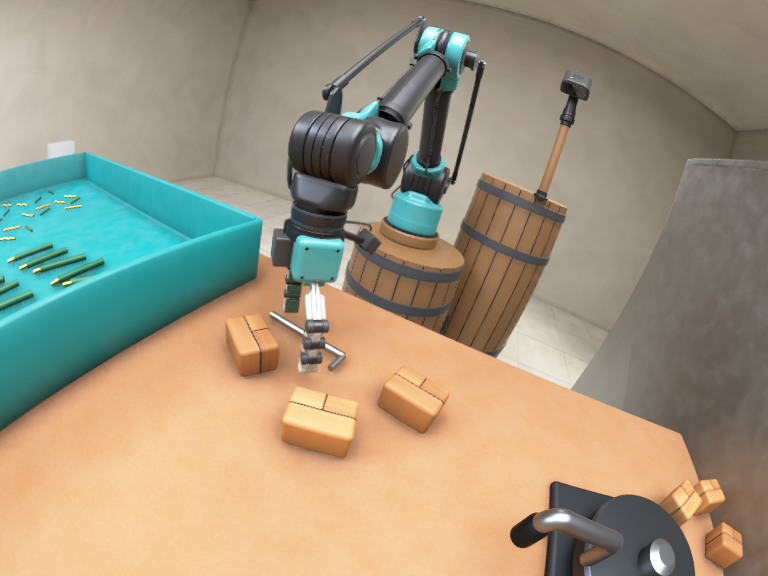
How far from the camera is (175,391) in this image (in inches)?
12.19

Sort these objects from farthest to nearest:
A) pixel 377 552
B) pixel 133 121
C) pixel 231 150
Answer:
1. pixel 231 150
2. pixel 133 121
3. pixel 377 552

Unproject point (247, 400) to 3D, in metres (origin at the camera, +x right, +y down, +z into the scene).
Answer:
(-0.163, 0.134, 0.339)

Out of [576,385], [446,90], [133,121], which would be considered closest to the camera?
[446,90]

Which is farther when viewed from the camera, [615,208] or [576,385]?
[615,208]

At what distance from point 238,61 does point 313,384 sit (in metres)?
4.62

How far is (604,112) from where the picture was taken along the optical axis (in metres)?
2.11

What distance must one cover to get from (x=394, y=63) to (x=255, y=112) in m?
1.89

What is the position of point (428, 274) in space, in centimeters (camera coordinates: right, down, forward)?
(12.4, -3.8, 87.8)

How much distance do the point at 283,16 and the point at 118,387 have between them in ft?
14.34

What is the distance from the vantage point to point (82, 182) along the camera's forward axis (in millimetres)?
765

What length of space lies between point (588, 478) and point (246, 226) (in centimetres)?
66.7

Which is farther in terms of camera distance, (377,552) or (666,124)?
(666,124)

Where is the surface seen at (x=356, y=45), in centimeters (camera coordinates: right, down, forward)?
(-29.3, -258.1, 268.6)

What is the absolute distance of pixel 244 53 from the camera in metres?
3.12

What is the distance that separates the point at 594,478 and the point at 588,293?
3.02 meters

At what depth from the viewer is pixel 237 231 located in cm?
47.2

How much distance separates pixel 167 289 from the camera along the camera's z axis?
0.37 metres

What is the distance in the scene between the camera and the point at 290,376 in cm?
39.6

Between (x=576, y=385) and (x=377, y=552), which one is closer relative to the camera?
(x=377, y=552)

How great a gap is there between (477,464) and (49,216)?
1.13m

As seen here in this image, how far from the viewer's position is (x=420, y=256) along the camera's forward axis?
92.5 centimetres

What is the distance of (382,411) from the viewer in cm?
38.7
